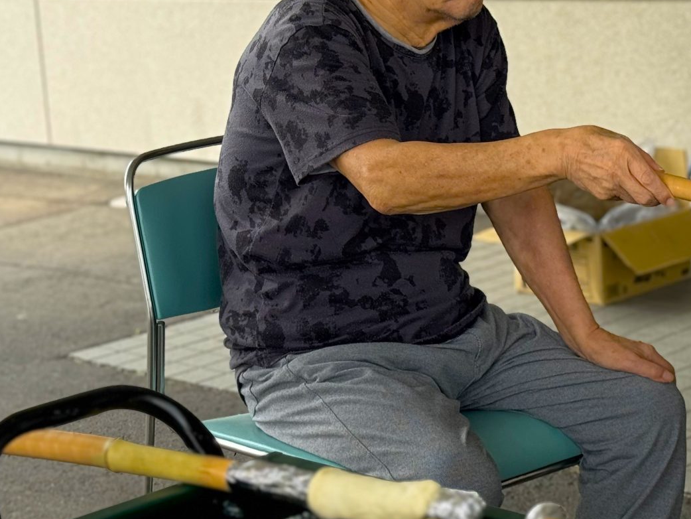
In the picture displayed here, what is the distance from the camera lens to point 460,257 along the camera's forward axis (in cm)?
287

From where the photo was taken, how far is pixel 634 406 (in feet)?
8.98

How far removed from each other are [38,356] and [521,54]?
8.26 feet

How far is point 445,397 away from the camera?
2678 mm

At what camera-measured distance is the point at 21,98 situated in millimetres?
9079

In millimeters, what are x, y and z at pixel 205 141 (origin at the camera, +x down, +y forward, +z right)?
(-252, 3327, -300)

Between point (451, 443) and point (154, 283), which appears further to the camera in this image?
point (154, 283)

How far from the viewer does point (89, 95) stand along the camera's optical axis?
863 cm

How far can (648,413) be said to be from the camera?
274cm

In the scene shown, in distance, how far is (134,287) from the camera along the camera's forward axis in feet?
20.7

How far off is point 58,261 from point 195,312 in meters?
3.90

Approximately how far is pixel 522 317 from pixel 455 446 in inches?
21.1

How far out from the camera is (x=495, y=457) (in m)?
2.64

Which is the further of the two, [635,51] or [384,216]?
[635,51]

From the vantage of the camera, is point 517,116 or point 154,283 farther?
point 517,116

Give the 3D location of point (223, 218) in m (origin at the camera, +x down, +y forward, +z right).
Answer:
(-0.07, 2.82, -0.22)

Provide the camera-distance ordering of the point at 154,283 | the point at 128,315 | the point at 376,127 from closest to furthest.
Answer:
the point at 376,127
the point at 154,283
the point at 128,315

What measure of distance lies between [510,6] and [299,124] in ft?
14.0

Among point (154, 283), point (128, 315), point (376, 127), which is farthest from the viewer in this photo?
point (128, 315)

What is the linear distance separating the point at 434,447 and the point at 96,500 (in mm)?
1760

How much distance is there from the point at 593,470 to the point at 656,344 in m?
2.28

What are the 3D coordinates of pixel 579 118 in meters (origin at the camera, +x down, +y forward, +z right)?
(-0.60, 6.55, 1.00)

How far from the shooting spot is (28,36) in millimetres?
8863
